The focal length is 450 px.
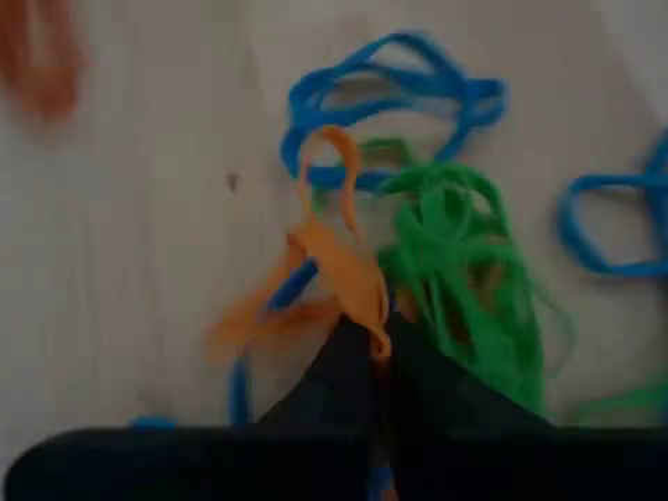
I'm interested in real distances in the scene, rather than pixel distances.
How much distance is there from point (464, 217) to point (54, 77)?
0.15 metres

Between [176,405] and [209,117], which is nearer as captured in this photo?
[176,405]

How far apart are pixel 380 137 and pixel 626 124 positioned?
8.5cm

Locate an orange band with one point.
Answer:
[341,258]

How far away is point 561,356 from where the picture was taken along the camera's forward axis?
0.13 metres

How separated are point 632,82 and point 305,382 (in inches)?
6.36

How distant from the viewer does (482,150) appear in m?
0.15

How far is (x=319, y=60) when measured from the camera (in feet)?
0.53

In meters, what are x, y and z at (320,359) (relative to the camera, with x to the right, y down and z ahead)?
(-0.002, 0.019, 0.080)

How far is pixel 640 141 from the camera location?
0.15 m

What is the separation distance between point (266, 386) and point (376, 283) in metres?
0.04

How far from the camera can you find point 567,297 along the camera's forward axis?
13.2cm

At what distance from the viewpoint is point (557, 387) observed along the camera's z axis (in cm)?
12.3

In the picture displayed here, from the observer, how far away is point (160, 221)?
0.14 metres

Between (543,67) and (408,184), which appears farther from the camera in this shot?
(543,67)

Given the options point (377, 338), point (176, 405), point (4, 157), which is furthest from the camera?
point (4, 157)

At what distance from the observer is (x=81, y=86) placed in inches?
6.26

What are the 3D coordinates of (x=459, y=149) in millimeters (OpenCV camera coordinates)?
(41, -33, 148)
